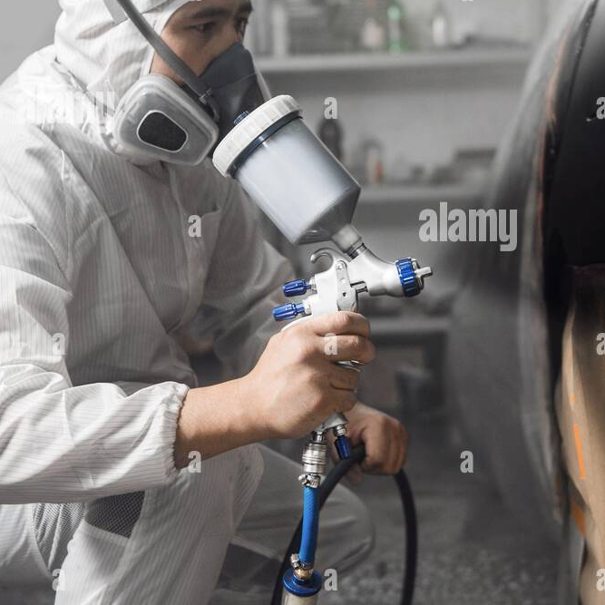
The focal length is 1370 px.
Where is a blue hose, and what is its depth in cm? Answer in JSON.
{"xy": [310, 525], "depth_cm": 130.2}
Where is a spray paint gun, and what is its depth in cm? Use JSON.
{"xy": [330, 289], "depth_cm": 127.3}
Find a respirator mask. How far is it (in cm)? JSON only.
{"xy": [162, 97], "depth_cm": 129.9}
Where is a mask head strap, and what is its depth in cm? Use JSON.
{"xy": [129, 7], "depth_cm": 129.8}
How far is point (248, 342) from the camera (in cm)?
160.3
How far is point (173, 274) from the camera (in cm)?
143.9
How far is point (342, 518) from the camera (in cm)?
165.2
